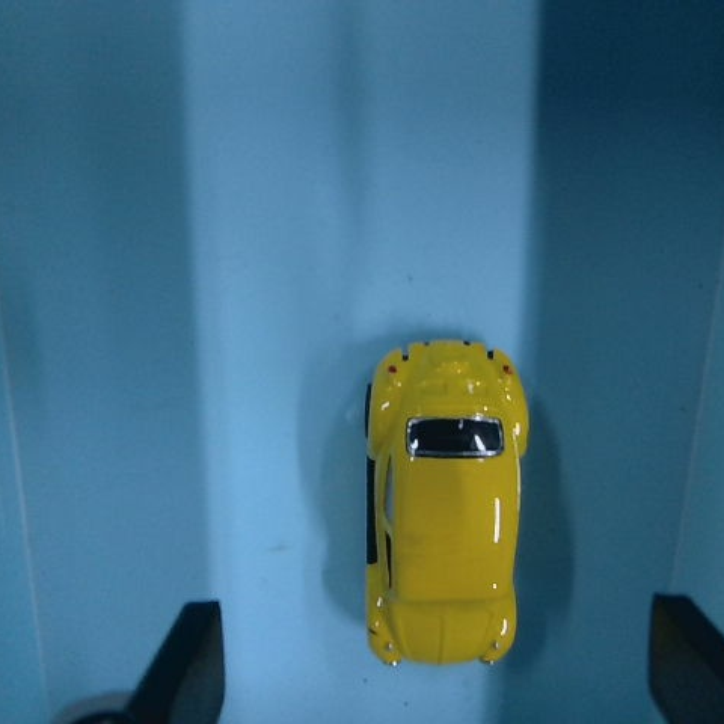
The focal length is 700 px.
- How far off are the gripper fingertips from the car near [445, 406]?
A) 0.030 metres
B) 0.062 metres
C) 0.007 metres
D) 0.014 metres
- B)
